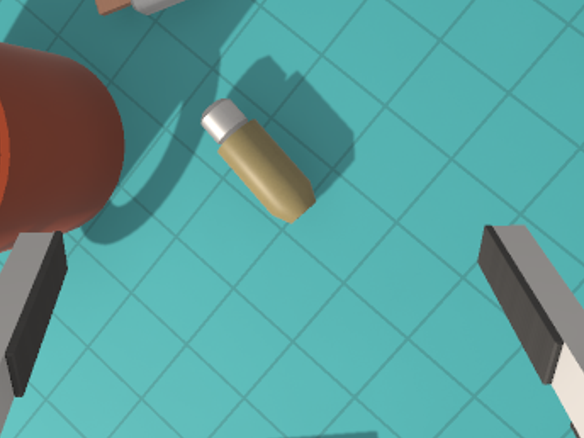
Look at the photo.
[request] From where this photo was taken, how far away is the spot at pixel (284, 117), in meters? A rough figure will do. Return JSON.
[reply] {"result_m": 0.24}
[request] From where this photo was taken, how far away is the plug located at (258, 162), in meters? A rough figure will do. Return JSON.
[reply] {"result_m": 0.23}
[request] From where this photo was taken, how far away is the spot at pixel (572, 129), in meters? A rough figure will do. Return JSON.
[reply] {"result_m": 0.23}
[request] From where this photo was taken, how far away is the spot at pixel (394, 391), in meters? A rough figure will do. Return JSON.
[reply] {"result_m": 0.25}
